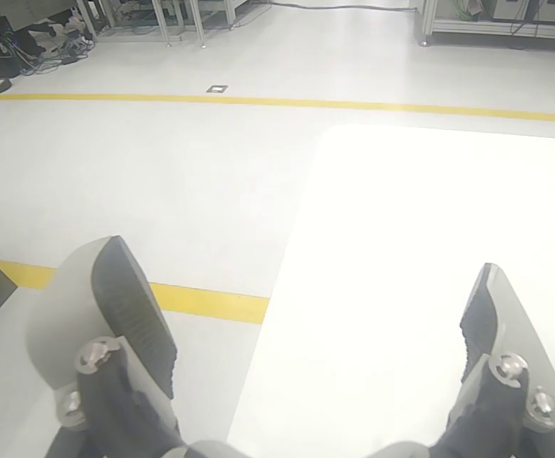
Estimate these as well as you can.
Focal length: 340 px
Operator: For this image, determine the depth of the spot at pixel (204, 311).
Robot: 1162 mm
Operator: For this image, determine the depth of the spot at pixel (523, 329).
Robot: 85 mm
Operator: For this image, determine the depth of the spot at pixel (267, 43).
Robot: 3107 mm
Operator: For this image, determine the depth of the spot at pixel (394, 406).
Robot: 250 mm
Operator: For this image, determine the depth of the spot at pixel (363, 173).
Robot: 475 mm
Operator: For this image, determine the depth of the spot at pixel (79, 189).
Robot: 1763 mm
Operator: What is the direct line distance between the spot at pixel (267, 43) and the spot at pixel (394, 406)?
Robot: 3364 mm
